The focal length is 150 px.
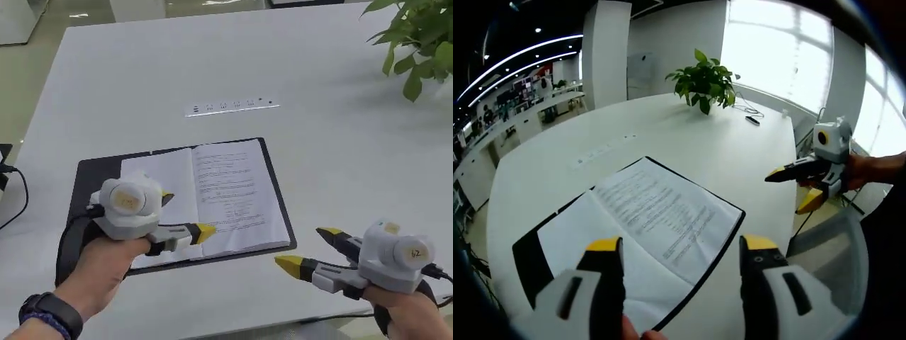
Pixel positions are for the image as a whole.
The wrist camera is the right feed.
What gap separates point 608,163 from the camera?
15.83 inches

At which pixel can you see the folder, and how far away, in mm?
(659, 220), 269 mm

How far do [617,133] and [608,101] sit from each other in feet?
7.96

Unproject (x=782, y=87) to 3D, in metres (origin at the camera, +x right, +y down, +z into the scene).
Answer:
(1.490, -1.206, 1.553)

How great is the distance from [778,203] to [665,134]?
0.46 m

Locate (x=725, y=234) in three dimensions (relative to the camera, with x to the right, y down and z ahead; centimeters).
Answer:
(8.2, 11.9, 24.8)

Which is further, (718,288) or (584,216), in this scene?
(584,216)

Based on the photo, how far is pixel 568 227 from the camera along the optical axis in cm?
22.6

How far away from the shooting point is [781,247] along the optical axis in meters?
0.23

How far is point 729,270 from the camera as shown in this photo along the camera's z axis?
0.20m

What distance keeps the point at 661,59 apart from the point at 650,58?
0.28 m

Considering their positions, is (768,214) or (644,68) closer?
(768,214)

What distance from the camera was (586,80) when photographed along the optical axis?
199.4 centimetres

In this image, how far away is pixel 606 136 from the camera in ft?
1.77

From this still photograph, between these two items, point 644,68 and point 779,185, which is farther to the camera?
point 644,68

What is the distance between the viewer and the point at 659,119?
699 mm

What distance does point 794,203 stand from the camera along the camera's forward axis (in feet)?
1.08

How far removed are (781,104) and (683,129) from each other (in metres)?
1.95
